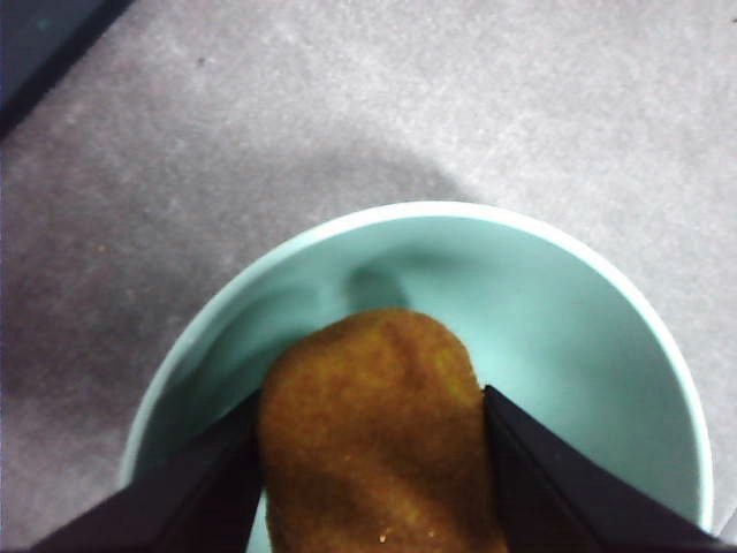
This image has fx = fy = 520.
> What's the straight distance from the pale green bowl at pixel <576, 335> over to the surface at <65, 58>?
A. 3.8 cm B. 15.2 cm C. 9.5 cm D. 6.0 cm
B
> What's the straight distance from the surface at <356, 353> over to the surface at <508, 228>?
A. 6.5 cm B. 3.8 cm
B
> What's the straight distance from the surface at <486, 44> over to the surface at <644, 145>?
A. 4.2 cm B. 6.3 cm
B
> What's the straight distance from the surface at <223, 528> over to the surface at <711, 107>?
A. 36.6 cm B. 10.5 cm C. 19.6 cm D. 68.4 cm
C
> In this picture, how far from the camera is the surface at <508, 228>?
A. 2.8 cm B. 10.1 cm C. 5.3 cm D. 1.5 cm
B
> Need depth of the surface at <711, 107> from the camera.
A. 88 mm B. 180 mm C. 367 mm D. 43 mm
B
